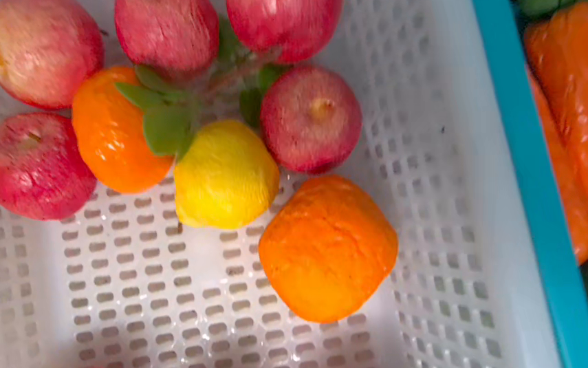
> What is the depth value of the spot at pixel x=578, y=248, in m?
Around 0.243 m.
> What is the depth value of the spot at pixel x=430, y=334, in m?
Around 0.234 m.
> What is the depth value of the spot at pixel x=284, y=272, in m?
Around 0.218 m.
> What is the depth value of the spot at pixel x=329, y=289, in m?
Around 0.211 m.
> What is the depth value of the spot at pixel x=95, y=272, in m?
Around 0.268 m.
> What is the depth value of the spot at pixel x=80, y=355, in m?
Around 0.265 m.
